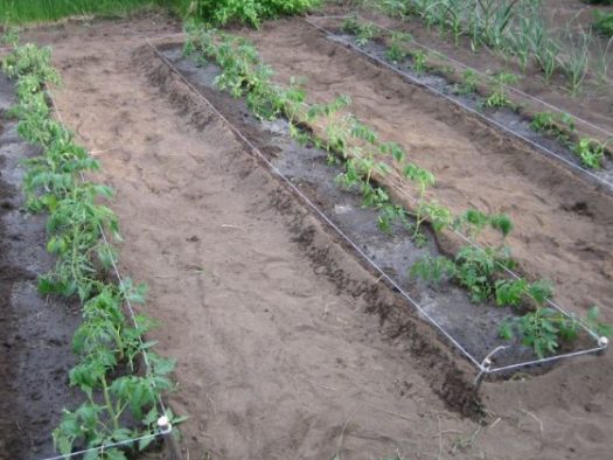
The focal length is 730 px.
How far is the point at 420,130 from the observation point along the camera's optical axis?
218 inches

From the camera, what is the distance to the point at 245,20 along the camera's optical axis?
8123mm

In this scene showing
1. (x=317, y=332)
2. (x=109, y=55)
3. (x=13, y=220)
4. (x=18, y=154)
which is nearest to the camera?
(x=317, y=332)

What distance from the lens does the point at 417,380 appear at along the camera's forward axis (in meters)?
3.14

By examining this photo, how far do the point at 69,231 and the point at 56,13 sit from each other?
5135mm

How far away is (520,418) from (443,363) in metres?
0.40

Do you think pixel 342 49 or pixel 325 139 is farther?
pixel 342 49

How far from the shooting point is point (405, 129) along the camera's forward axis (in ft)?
18.2

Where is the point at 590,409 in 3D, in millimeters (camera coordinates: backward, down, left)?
(-2999, 734, -1162)

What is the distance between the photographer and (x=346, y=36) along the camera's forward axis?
25.1 ft

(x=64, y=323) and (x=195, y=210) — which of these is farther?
(x=195, y=210)

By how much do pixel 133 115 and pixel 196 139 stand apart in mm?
758

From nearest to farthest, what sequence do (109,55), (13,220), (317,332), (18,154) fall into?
(317,332), (13,220), (18,154), (109,55)

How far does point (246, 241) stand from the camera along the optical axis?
412 cm

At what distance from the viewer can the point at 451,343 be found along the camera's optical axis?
129 inches

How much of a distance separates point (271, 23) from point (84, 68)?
234cm

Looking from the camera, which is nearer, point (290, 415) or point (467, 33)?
point (290, 415)

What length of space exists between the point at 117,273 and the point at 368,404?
4.58 ft

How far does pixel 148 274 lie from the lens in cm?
382

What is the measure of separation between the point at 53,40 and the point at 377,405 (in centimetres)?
609

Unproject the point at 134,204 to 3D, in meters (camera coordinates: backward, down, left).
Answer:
(-4.47, -0.16, 1.06)

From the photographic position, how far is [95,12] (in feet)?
27.1

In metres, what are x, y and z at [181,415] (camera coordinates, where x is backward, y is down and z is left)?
(-2.90, 0.74, 0.50)
